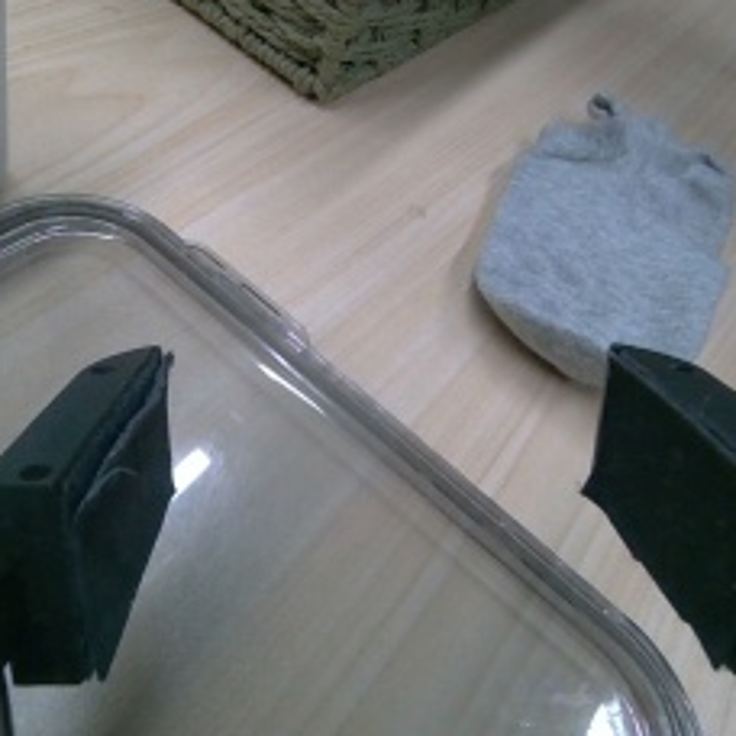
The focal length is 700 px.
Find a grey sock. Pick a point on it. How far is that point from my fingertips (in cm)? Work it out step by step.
Where the fingertips would meet: pixel (377, 395), depth ~ 11.4 cm
Grey sock: pixel (608, 227), depth ~ 23.3 cm
Forward = object depth - fingertip depth = 23.3 - 11.4 = 11.9 cm
Right of the fingertips ~ 8.7 cm
Down from the fingertips ~ -4.8 cm
Total distance = sqrt(forward**2 + right**2 + down**2) = sqrt(11.9**2 + 8.7**2 + (-4.8)**2) = 15.5 cm
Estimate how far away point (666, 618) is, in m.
0.163
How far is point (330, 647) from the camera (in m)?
0.138
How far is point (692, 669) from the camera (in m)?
0.158
